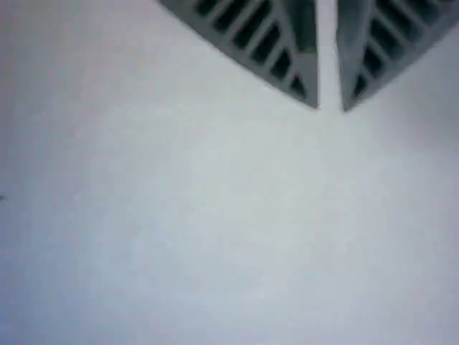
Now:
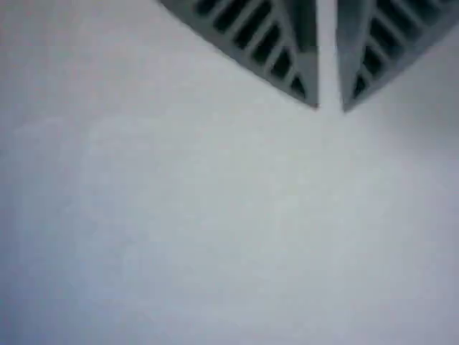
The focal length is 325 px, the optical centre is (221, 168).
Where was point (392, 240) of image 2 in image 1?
[385, 243]
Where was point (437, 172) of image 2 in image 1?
[429, 177]
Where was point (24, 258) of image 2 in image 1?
[21, 257]
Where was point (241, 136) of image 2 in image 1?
[238, 139]
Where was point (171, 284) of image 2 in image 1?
[168, 285]
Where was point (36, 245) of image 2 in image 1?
[34, 245]
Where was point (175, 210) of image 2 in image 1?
[172, 212]
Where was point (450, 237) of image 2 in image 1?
[442, 241]
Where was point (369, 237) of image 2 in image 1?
[363, 240]
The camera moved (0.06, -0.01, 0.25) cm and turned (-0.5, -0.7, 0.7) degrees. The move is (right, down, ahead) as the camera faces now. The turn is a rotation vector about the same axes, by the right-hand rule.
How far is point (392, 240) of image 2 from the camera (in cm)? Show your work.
Same point in image 1: (385, 243)
Lens distortion: small
Corrected for the turn = (385, 243) rotated by (0.5, 0.7, -0.7) degrees = (391, 238)
Shift in y = 238 - 240 = -2 px, too small to triangulate
Depth by eye ≈ 17.5 cm
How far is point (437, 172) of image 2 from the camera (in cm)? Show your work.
Same point in image 1: (429, 177)
Lens distortion: small
Corrected for the turn = (429, 177) rotated by (0.5, 0.7, -0.7) degrees = (435, 172)
Shift in x = 435 - 437 = -2 px, too small to triangulate
Depth by eye ≈ 19.2 cm
